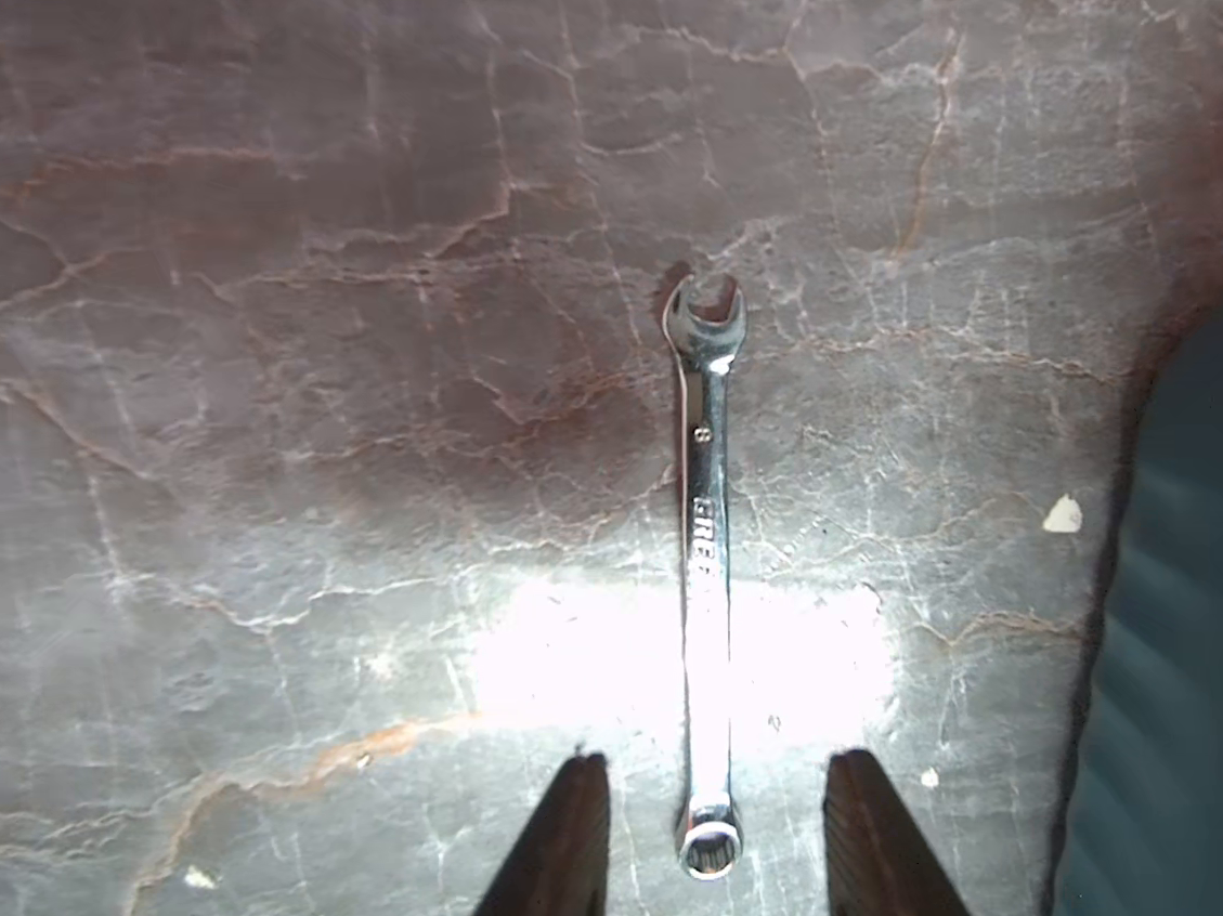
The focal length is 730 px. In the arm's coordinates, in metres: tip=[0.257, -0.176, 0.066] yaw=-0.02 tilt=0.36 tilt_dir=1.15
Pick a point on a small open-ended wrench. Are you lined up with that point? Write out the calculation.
Small open-ended wrench: at (706, 341)
Where the gripper would land: (678, 592)
Error right in the image: about 0.006 m
Error up in the image: about 0.049 m
Image right, in the arm's axes = (cos(yaw), sin(yaw)) = (cos(-0.02), sin(-0.02)) = (1.000, -0.020)
Image up, in the arm's axes = (-sin(yaw), cos(yaw)) = (0.020, 1.000)
Move = error right * image right + error up * image up = 0.006 * (1.000, -0.020) + 0.049 * (0.020, 1.000) = (0.007, 0.049) m
Goal = tip + move = (0.257, -0.176) + (0.007, 0.049) = (0.264, -0.127) m
Length of the move = sqrt(0.007^2 + 0.049^2) = 0.049 m
Lined up (within 0.02 m)? 0.049 >= 0.02, so no
